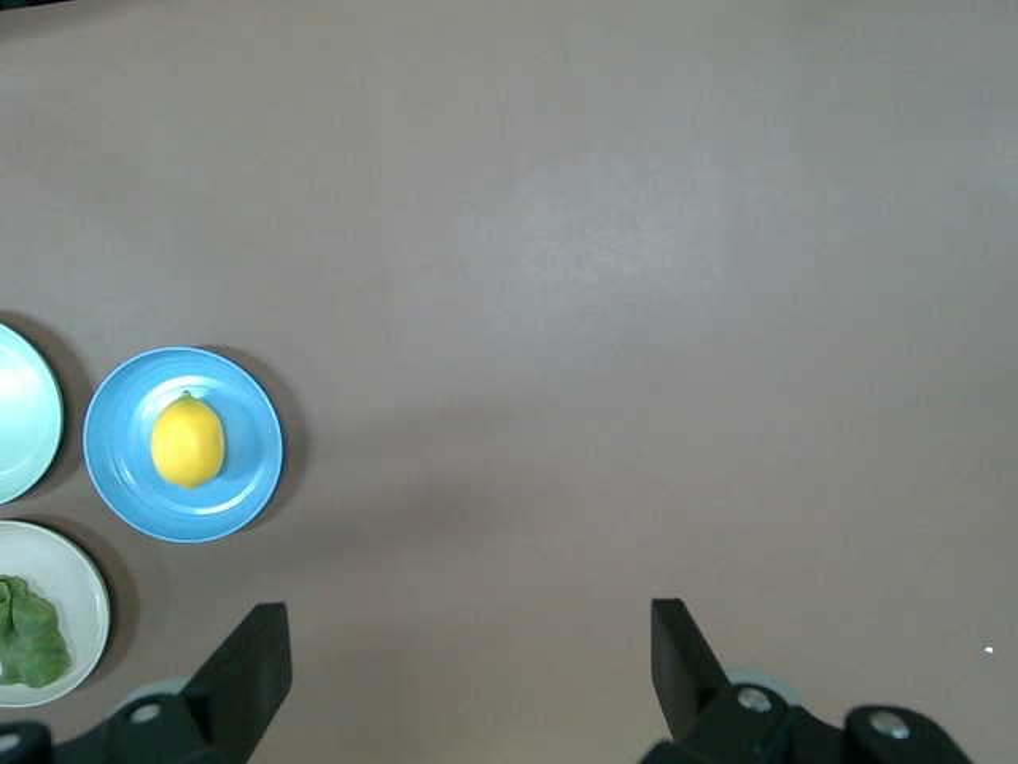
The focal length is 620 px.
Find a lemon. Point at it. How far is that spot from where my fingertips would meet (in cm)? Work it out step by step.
Where the fingertips would meet: at (472, 608), depth ~ 16.4 cm
Lemon: at (188, 444), depth ~ 57.8 cm
Ahead = object depth - fingertip depth = 57.8 - 16.4 = 41.4 cm
Right of the fingertips ~ -29.6 cm
Down from the fingertips ~ -0.3 cm
Total distance = sqrt(ahead**2 + right**2 + down**2) = sqrt(41.4**2 + (-29.6)**2 + (-0.3)**2) = 50.9 cm
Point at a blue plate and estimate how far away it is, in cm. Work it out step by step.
Location: (129, 401)
Edge pixels: (85, 444), (282, 444)
Size in the image = 282 - 85 = 197 px
Real size ~ 20.0 cm
Depth = focal length * real size / size in the image = 620 * 20.0 / 197 = 62.9 cm
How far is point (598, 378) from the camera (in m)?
0.629
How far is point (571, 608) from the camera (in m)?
0.655
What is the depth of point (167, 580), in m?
0.657
